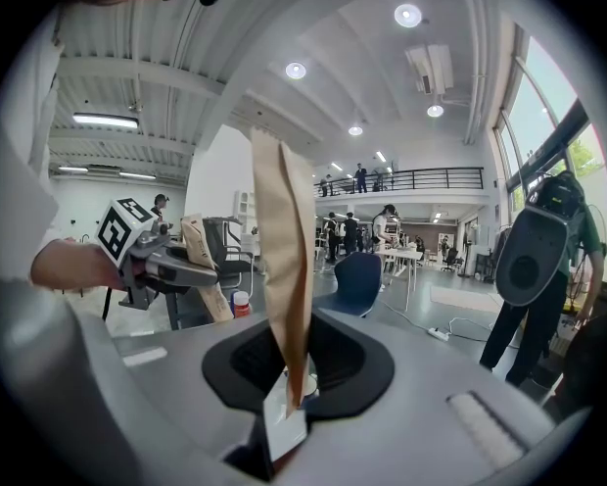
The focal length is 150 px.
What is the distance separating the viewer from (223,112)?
4.181 ft

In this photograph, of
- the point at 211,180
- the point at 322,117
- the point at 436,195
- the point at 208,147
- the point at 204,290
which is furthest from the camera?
the point at 322,117

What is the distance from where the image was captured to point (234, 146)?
3195 mm

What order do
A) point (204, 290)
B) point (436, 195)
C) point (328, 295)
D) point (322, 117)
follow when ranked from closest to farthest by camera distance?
point (204, 290)
point (328, 295)
point (436, 195)
point (322, 117)

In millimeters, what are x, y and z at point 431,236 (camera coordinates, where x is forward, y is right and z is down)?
(5932, 6329, -246)

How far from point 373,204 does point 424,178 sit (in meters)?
2.20

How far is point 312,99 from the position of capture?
403.1 cm

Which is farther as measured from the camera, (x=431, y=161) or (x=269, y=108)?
(x=269, y=108)

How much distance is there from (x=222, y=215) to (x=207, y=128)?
2005 mm

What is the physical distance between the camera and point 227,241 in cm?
235.2

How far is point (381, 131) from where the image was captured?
4931 mm

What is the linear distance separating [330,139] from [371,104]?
276.3cm

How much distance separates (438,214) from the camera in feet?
16.00

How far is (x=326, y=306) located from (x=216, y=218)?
216.9 cm

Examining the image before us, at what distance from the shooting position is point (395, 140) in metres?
4.70

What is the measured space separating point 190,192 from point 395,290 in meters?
4.27

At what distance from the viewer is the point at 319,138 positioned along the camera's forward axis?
6.41 m

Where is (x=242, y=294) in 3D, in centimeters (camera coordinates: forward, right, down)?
(55.9, -24.7, 21.0)

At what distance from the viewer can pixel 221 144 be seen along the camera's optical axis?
2860 millimetres

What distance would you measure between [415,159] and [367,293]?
6.14 meters

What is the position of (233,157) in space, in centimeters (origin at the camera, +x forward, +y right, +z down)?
(322.2, -180.5, -218.0)

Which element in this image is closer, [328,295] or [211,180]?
[328,295]

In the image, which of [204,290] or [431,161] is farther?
[431,161]
